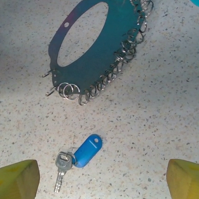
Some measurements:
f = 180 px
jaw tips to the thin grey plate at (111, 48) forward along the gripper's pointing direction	18.7 centimeters
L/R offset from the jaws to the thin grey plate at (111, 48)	right 1.3 centimeters
